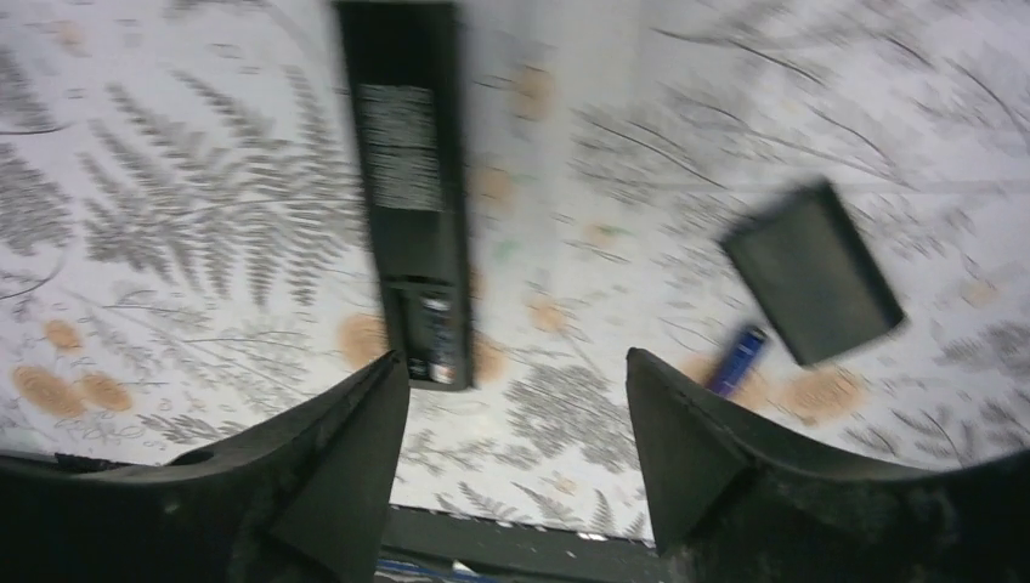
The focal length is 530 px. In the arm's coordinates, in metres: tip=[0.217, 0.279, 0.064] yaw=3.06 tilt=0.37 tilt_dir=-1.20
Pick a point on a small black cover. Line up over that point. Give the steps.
Small black cover: at (799, 252)
Where the gripper would land: (544, 263)
Error right in the image: about 0.087 m
Error up in the image: about 0.014 m
Image right, in the arm's axes = (cos(yaw), sin(yaw)) = (cos(3.06), sin(3.06)) = (-0.997, 0.082)
Image up, in the arm's axes = (-sin(yaw), cos(yaw)) = (-0.082, -0.997)
Move = error right * image right + error up * image up = 0.087 * (-0.997, 0.082) + 0.014 * (-0.082, -0.997) = (-0.088, -0.007) m
Target = tip + move = (0.217, 0.279) + (-0.088, -0.007) = (0.129, 0.272) m
Distance to move = sqrt((-0.088)^2 + (-0.007)^2) = 0.088 m
Lined up before moving (within 0.02 m)? 0.088 >= 0.02, so no
